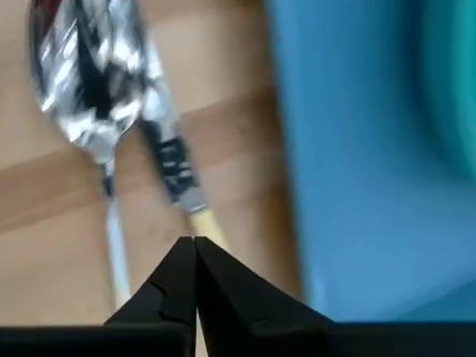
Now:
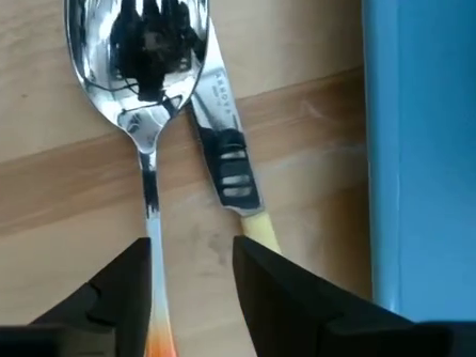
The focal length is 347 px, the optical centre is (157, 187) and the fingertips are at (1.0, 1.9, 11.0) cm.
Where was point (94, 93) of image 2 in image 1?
[58, 116]
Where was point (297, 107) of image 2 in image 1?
[230, 118]
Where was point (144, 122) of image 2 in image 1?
[99, 139]
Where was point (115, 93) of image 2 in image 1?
[75, 115]
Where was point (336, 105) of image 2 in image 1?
[263, 115]
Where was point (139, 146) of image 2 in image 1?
[96, 158]
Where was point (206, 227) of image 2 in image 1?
[160, 224]
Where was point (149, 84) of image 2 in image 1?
[102, 108]
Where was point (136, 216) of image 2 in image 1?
[96, 217]
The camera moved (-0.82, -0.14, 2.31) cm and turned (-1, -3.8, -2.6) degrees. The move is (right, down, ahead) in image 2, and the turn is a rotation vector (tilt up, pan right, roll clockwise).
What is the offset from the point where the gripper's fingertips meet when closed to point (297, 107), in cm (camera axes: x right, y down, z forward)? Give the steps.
In image 1: (230, 118)
Lens distortion: small
Corrected for the turn = (230, 118) rotated by (1, 3.8, 2.6) degrees = (258, 114)
Parallax in x = 258 − 297 = -39 px
Pixels from centre = 258 − 157 = 101 px
Depth = (focal length × move right − pixels from centre × move ahead) / parallax = (347 × (-0.82) − 101 × 2.31) / (-39) = (-284.54 − 233.31) / (-39) = -517.85 / (-39) = 13.3 cm
Right of the camera = (x − centre x) × depth / focal length = (297 − 157) × 13.3 / 347 = 5.4 cm
Down from the camera = (y − centre y) × depth / focal length = (107 − 187) × 13.3 / 347 = -3.1 cm
From the fingertips = (right, down, depth) − fingertips = (5.4, -3.1, 13.3) − (1.0, 1.9, 11.0) = (4.4, -5.0, 2.3) cm
Between the fingers? no
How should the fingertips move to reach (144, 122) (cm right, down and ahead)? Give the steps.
In image 1: (99, 139)
Lens distortion: small
Corrected for the turn = (99, 139) rotated by (1, 3.8, 2.6) degrees = (125, 131)
Parallax in x = 125 − 144 = -19 px
Pixels from centre = 125 − 157 = -32 px
Depth = (focal length × move right − pixels from centre × move ahead) / parallax = (347 × (-0.82) − (-32) × 2.31) / (-19) = (-284.54 − (-73.92)) / (-19) = -210.62 / (-19) = 11.1 cm
Right of the camera = (x − centre x) × depth / focal length = (144 − 157) × 11.1 / 347 = -0.4 cm
Down from the camera = (y − centre y) × depth / focal length = (122 − 187) × 11.1 / 347 = -2.1 cm
From the fingertips = (right, down, depth) − fingertips = (-0.4, -2.1, 11.1) − (1.0, 1.9, 11.0) = (-1.4, -4.0, 0.1) cm
Between the fingers? no
